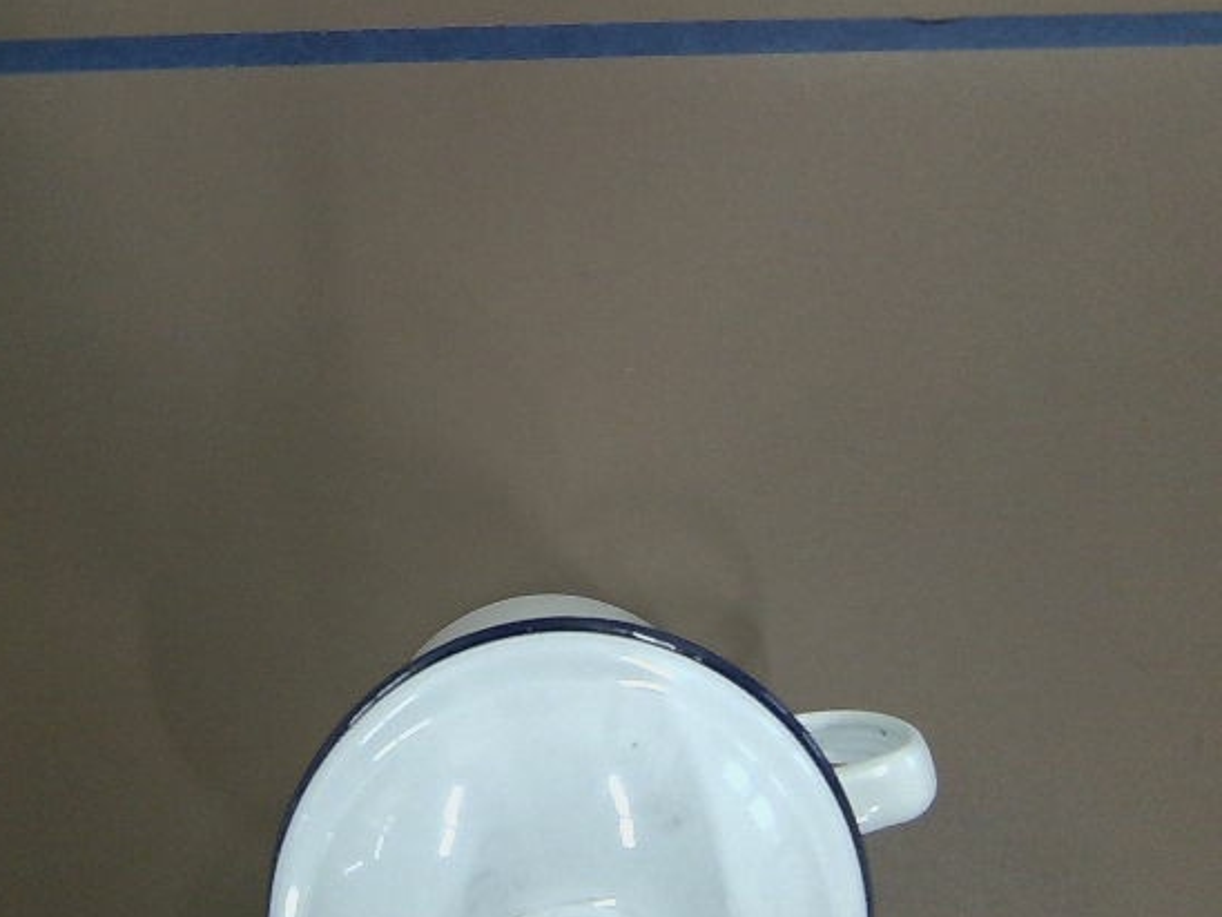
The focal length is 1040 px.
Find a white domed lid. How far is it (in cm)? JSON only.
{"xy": [569, 795], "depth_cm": 18.4}
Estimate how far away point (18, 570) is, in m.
0.289
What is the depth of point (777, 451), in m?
0.289
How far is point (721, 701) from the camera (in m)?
0.185
